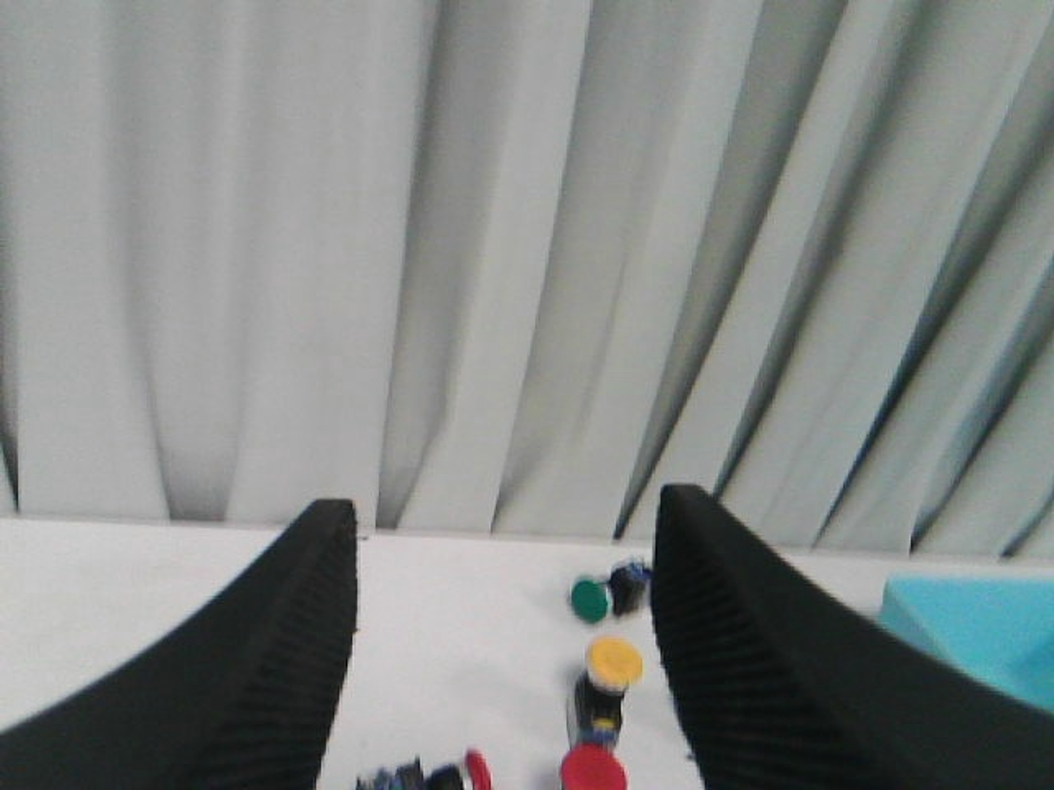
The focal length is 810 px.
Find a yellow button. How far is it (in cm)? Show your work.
Position in the image: (616, 665)
Endpoints: (588, 663), (643, 663)
Span in the image = 643 - 588 = 55 px
Real span: about 3.7 cm
Distance from the camera = focal length * real span / span in the image = 810 * 3.7 / 55 = 54.5 cm
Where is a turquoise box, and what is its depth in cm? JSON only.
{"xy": [985, 626], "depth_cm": 63.0}
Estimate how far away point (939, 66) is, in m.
0.570
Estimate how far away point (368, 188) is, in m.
0.531
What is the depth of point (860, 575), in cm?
78.9
